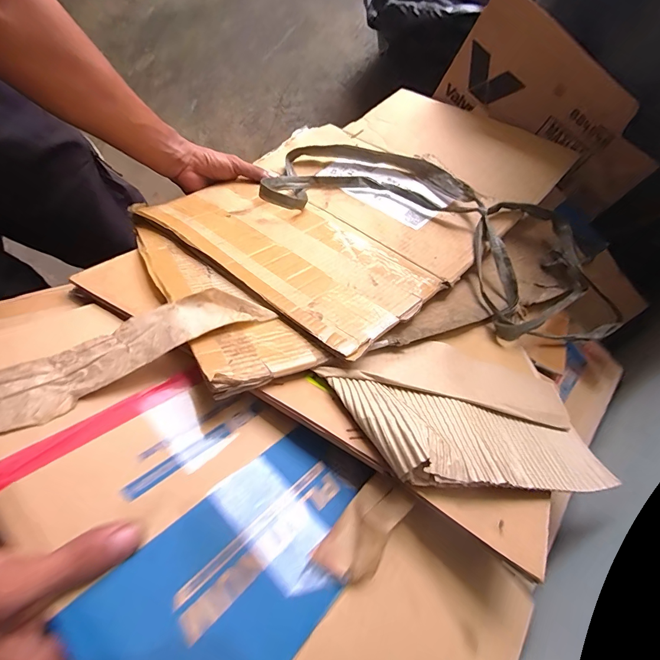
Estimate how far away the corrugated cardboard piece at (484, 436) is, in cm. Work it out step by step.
Edges: (351, 416), (620, 483)
Actual size ≈ 24.0 cm
Size in the image = √((620 − 351)² + (483 − 416)²) = 277 px
Focal length ≈ 380 px
Depth = focal length × actual size ÷ size in the image = 380 × 24.0 ÷ 277 = 32.9 cm
